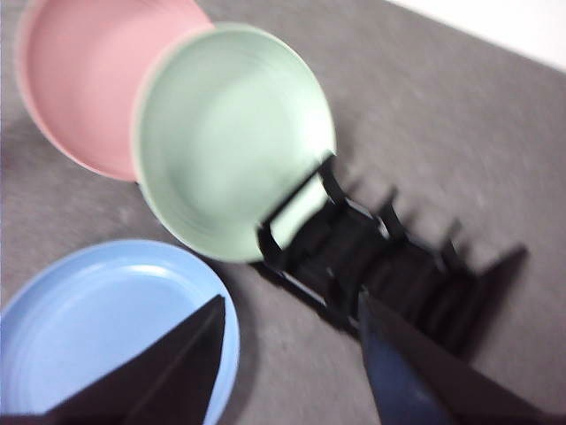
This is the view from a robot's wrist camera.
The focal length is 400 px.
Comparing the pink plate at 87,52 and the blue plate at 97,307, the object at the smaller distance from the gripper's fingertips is the blue plate.
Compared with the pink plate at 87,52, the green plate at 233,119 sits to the right in the photo.
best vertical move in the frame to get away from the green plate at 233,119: down
